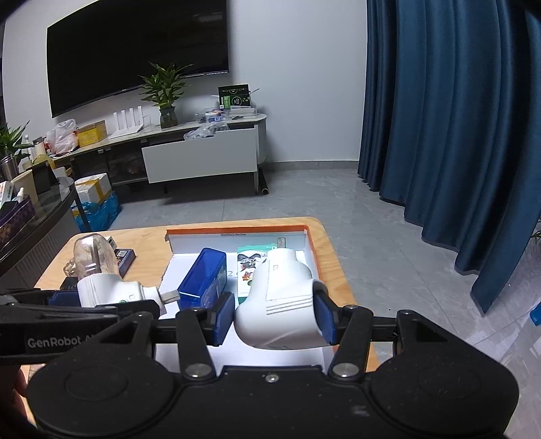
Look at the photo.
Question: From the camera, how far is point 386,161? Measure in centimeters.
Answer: about 133.0cm

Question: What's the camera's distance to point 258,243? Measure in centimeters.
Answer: about 40.3cm

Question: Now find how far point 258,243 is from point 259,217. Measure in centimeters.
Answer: about 88.5cm

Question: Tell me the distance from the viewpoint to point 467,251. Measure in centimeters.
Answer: about 82.2cm

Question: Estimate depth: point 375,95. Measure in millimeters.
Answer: about 1299mm

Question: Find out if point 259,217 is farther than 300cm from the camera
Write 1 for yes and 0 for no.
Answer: 0

